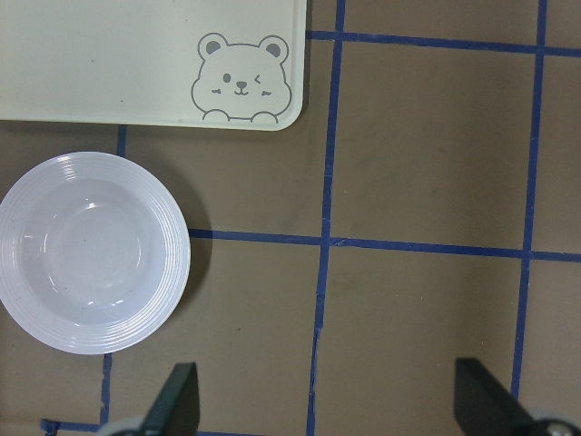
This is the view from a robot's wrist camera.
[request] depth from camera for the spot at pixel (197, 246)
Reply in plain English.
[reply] 19.6 inches, roughly.
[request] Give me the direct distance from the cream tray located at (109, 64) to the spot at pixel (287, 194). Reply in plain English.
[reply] Estimated: 10.2 inches.
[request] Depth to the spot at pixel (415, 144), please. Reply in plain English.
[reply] Its depth is about 19.5 inches.
